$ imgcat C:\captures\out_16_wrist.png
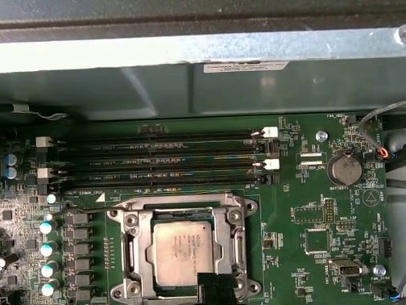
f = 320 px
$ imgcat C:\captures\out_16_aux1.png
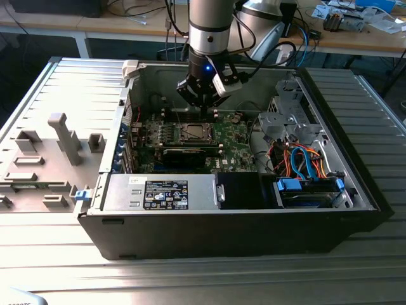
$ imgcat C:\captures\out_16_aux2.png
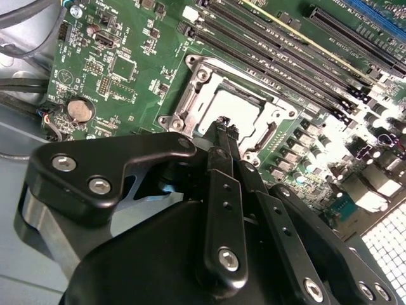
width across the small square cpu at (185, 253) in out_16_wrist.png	4.0 cm
